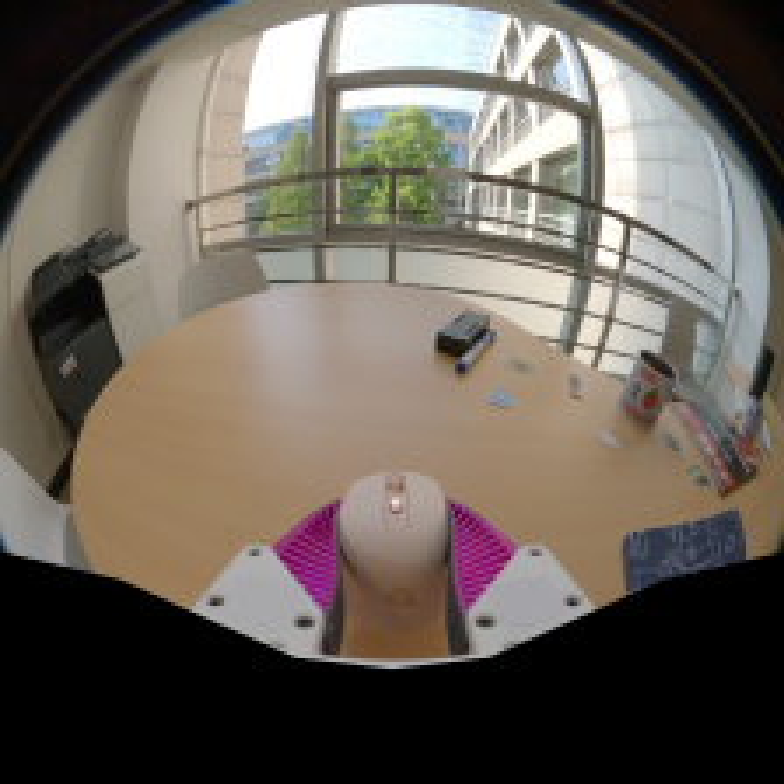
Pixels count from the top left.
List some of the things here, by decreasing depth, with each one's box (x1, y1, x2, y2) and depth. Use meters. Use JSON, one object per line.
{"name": "white chair", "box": [178, 248, 270, 318], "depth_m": 0.964}
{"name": "blue marker pen", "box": [455, 329, 497, 374], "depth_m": 0.473}
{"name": "black box", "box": [434, 312, 490, 357], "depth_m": 0.443}
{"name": "small sticker", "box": [504, 357, 539, 378], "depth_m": 0.422}
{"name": "small sticker", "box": [567, 374, 588, 399], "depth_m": 0.395}
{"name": "small sticker", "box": [486, 388, 514, 410], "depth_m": 0.366}
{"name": "white printed mug", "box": [620, 350, 679, 427], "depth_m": 0.287}

